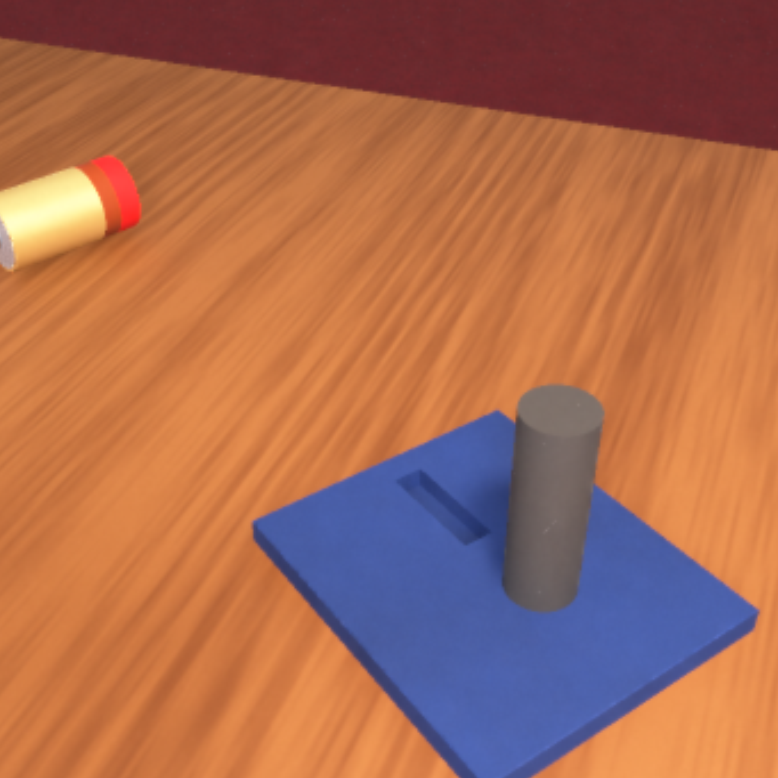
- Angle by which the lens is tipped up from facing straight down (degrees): 54
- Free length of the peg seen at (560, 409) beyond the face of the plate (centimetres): 6.2
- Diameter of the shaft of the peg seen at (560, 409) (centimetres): 2.1
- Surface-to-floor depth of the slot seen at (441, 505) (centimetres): 0.7
